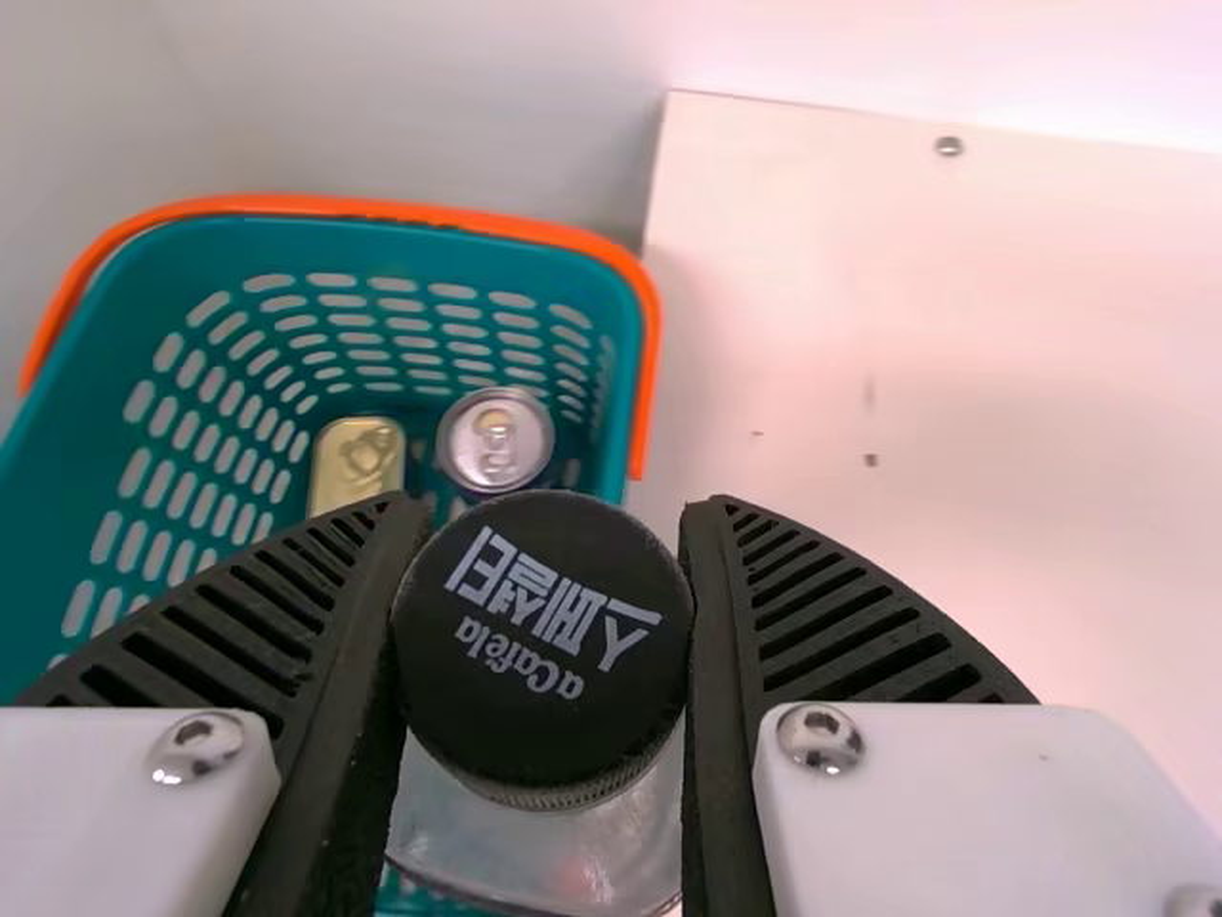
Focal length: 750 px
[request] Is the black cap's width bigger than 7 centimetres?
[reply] No.
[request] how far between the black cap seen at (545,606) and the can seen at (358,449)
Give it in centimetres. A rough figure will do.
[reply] 40 centimetres.
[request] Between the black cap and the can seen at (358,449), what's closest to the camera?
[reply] The black cap.
